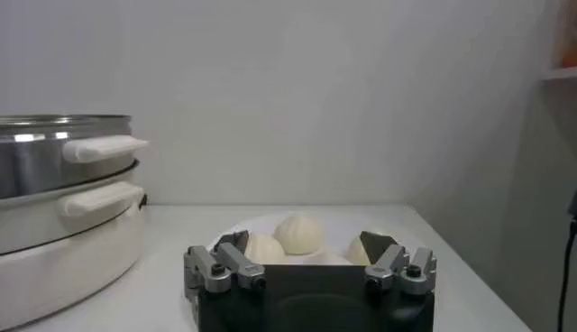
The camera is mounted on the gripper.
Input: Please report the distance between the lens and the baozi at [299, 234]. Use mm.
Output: 429 mm.
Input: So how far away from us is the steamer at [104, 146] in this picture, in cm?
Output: 31.2 cm.
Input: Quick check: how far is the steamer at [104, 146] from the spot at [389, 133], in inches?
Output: 20.3 in.
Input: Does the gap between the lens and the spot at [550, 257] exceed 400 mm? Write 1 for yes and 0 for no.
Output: 1
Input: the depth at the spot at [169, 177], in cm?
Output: 67.2 cm.
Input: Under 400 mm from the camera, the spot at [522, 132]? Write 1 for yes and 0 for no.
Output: 0
